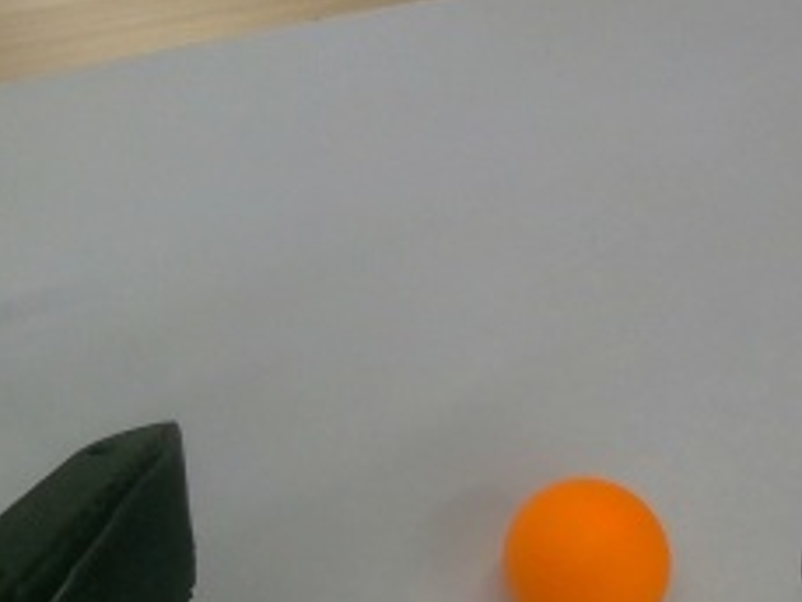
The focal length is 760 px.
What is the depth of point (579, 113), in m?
0.325
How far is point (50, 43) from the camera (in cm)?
32.7
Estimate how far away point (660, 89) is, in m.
0.344
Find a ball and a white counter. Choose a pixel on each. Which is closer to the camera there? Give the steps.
Ball: at (586, 561), depth ≈ 17.2 cm
White counter: at (660, 204), depth ≈ 29.8 cm
Compare the depths: 17.2 < 29.8
Closer to the camera: ball
